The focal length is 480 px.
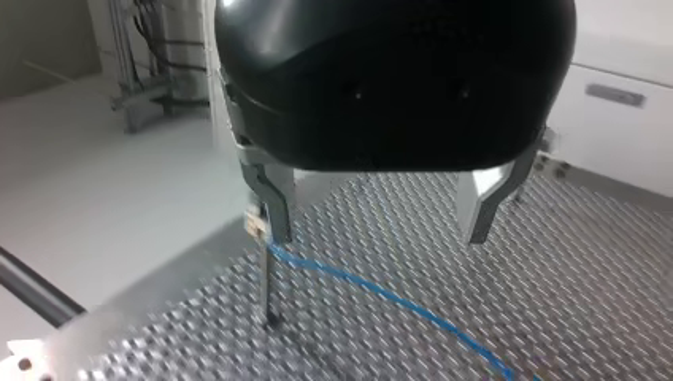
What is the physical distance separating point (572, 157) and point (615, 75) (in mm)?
214

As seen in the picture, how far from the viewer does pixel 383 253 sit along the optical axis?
0.54 meters

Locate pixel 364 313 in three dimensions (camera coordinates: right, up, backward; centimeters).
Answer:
(2.2, -10.5, -46.6)

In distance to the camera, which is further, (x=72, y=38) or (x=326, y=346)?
(x=72, y=38)

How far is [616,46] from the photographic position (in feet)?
3.92

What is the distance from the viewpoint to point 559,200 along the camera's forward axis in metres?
0.66

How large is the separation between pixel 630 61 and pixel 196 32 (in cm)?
163.1

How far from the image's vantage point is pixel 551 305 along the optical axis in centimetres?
49.5

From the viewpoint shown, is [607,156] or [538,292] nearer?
[538,292]

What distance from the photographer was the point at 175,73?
215.4cm

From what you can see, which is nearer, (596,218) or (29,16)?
(596,218)

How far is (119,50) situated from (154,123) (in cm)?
36.7

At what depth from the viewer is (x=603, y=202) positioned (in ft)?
2.18

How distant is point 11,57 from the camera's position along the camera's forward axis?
88.86 inches

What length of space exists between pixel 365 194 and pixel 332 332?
23.7 cm

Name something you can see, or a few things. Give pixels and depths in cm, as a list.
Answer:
- post [264, 286]: 42.3 cm

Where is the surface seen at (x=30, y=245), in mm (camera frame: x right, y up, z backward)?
(-970, -124, -1510)

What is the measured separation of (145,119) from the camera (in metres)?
2.21
